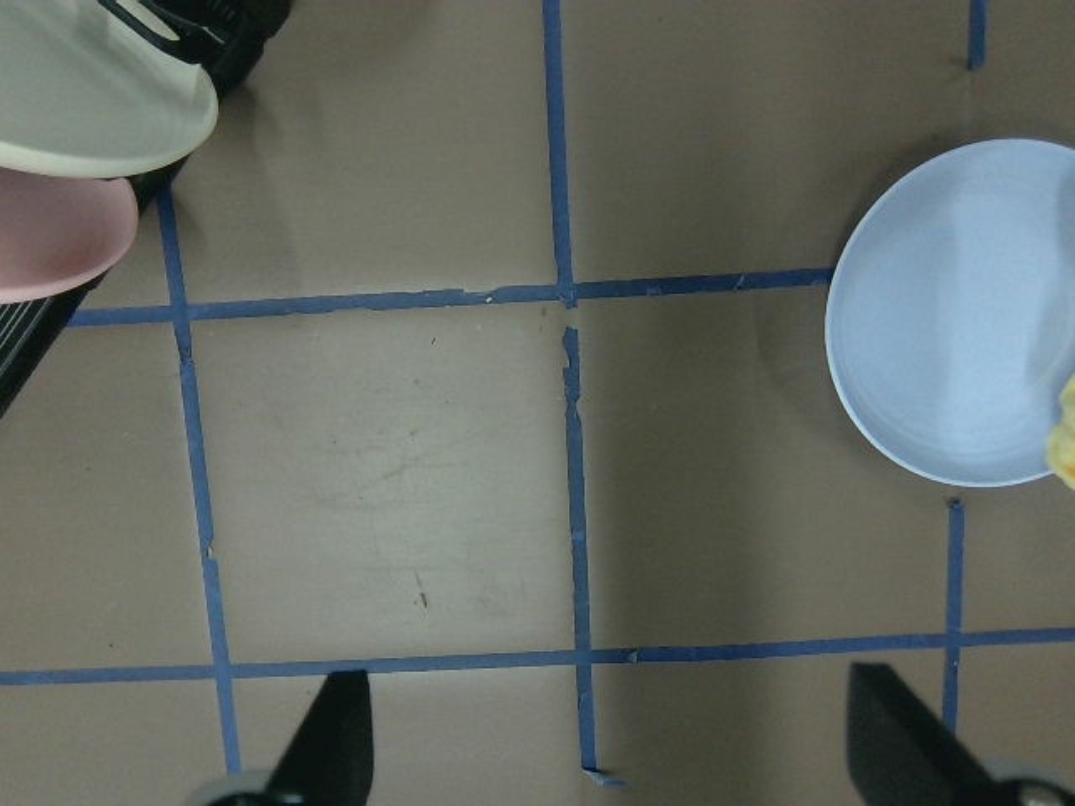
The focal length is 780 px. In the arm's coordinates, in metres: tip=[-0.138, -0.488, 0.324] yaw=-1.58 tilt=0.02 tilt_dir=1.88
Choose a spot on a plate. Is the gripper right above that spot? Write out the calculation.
Plate: pixel (949, 314)
Spot straight below the gripper: (575, 434)
Error right in the picture ≈ 0.228 m
Error up in the picture ≈ 0.069 m
Picture right, in the arm's axes = (cos(yaw), sin(yaw)) = (cos(-1.58), sin(-1.58)) = (-0.009, -1.000)
Picture up, in the arm's axes = (-sin(yaw), cos(yaw)) = (1.000, -0.009)
Move = error right · picture right + error up · picture up = 0.228 · (-0.009, -1.000) + 0.069 · (1.000, -0.009) = (0.067, -0.229) m
Target = tip + move = (-0.138, -0.488) + (0.067, -0.229) = (-0.071, -0.717) m
Distance to move = √(0.067² + (-0.229)²) = 0.239 m
Lined up (within 0.02 m)? 0.239 ≥ 0.02, so no
